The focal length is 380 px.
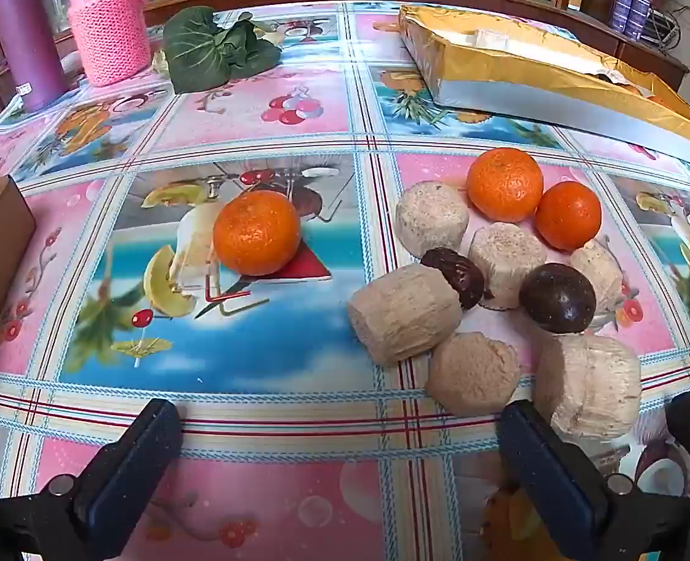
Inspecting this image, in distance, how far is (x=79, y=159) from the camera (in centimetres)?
20.9

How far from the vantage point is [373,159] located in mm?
193

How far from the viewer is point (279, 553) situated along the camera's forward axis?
0.280 feet

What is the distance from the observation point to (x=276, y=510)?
94mm

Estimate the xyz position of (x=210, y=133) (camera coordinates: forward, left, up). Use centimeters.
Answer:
(21.4, 8.4, 9.2)

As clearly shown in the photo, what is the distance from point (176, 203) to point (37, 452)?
13.2cm

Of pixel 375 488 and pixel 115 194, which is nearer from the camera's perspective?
pixel 375 488

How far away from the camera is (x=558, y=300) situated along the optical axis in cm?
10.4

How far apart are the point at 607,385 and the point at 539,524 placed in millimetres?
48

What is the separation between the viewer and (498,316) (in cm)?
13.6

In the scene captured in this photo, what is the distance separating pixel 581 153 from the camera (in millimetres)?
215

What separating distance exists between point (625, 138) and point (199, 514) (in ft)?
1.19

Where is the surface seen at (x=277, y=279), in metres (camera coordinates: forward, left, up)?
(0.145, 0.026, 0.001)

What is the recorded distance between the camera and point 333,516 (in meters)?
0.09

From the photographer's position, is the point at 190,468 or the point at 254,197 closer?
the point at 190,468

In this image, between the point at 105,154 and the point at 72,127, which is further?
the point at 72,127

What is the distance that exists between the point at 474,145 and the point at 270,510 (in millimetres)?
211

